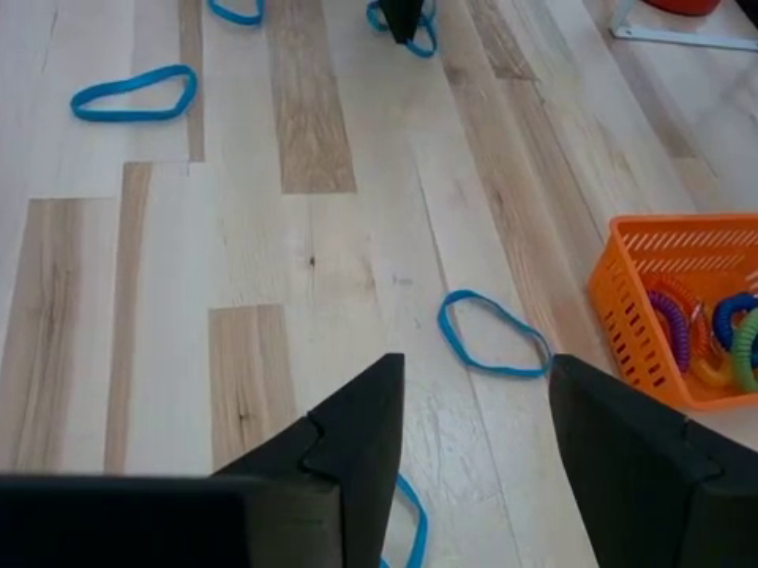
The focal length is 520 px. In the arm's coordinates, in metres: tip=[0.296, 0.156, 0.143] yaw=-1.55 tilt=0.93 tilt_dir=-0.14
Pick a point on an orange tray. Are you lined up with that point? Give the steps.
Orange tray: at (730, 253)
Going straight down, the gripper lands at: (380, 499)
Error right in the image ≈ 0.221 m
Error up in the image ≈ 0.158 m
Image right, in the arm's axes = (cos(yaw), sin(yaw)) = (cos(-1.55), sin(-1.55)) = (0.021, -1.000)
Image up, in the arm's axes = (-sin(yaw), cos(yaw)) = (1.000, 0.021)
Move = error right · image right + error up · image up = 0.221 · (0.021, -1.000) + 0.158 · (1.000, 0.021) = (0.163, -0.218) m
New position = tip + move = (0.296, 0.156) + (0.163, -0.218) = (0.459, -0.062) m
Length of the move = √(0.163² + (-0.218)²) = 0.272 m
Lined up (within 0.02 m)? 0.272 ≥ 0.02, so no
